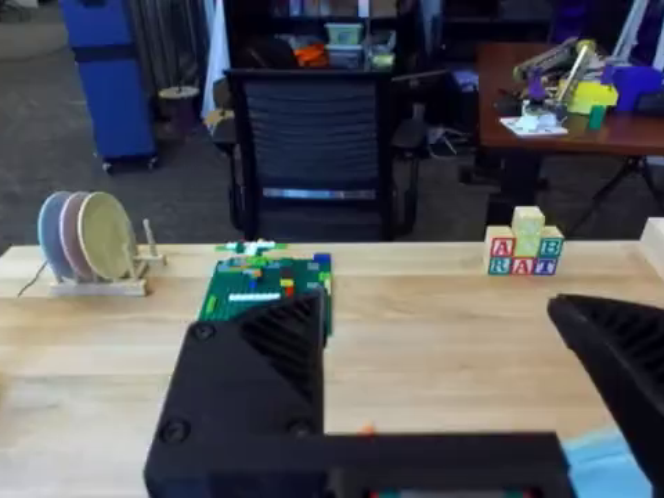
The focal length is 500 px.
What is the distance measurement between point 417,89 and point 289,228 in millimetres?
2960

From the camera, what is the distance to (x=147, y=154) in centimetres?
326.1

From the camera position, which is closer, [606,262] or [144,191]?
[606,262]

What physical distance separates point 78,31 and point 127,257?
274.4cm

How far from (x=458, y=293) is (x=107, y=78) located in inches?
116.72

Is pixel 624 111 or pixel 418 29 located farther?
pixel 418 29

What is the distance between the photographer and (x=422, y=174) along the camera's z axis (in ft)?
11.06

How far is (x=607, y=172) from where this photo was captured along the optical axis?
310.1 centimetres

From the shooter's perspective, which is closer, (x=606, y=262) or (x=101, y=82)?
(x=606, y=262)

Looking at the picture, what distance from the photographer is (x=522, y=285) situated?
0.66 meters

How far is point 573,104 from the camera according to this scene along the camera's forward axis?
1.60m

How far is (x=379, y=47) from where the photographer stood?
3784 mm

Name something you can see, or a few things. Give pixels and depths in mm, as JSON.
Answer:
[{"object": "blue fabric", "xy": [605, 457], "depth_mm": 336}]

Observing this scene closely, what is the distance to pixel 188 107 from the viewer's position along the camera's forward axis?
3922 millimetres

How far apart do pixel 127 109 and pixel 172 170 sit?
45.4cm

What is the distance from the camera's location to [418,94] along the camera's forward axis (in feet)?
13.76

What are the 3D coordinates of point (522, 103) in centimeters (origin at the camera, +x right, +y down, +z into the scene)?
(61.1, -46.8, 162.6)

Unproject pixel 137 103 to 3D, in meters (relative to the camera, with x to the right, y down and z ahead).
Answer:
(-1.183, -0.888, 3.078)
